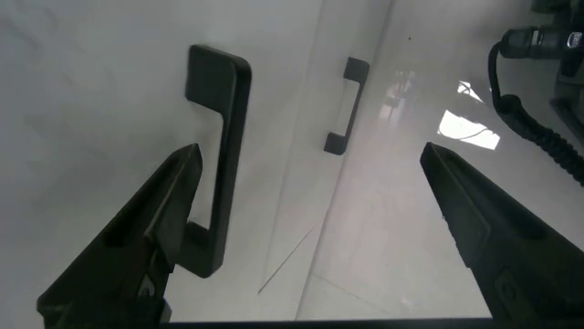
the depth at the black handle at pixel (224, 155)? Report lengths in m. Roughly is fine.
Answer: 0.14 m
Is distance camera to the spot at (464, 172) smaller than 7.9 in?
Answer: yes
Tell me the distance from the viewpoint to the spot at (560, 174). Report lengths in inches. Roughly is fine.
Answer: 17 in
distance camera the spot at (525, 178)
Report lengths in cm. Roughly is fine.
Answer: 44 cm
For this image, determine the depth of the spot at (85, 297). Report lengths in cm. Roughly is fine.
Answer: 6 cm
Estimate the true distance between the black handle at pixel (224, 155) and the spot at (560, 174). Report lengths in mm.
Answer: 509 mm
